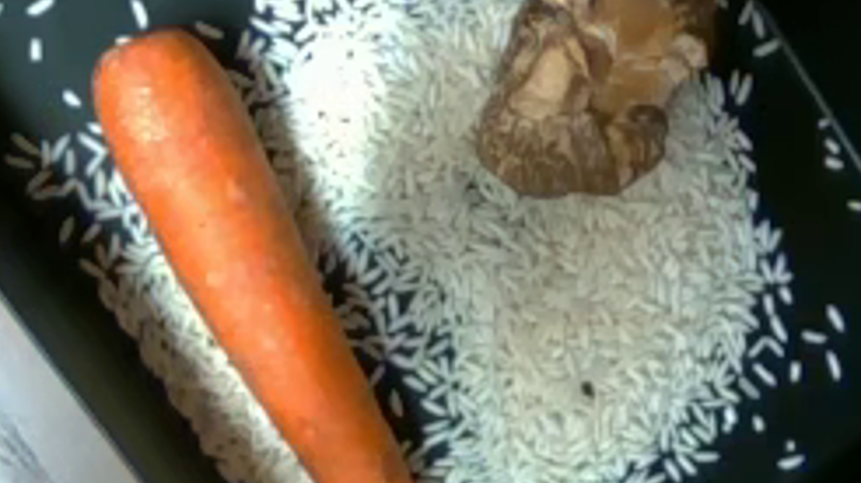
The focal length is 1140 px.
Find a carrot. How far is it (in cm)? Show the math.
Location: (176, 120)
Endpoints: (222, 344), (325, 293)
Size in the image = √((325 - 222)² + (344 - 293)²) = 115 px
Physical size ≈ 2.4 cm
Distance = focal length × physical size / size in the image = 1140 × 2.4 / 115 = 23.8 cm
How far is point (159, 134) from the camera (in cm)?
22.5
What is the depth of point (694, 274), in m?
0.269
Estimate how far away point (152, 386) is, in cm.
25.6
